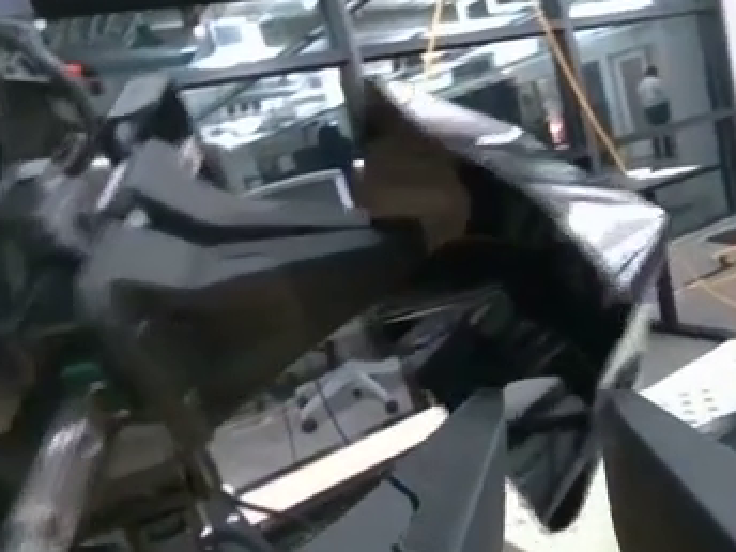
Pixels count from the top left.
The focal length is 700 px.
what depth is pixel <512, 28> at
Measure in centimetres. About 382.7 cm.
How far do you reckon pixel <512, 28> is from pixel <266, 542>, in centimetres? About 374.1 cm.
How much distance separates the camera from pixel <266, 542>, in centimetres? About 56.3 cm.
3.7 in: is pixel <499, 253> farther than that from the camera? Yes.
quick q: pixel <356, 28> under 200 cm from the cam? No.
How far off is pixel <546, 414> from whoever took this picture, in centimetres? About 15.3 cm.
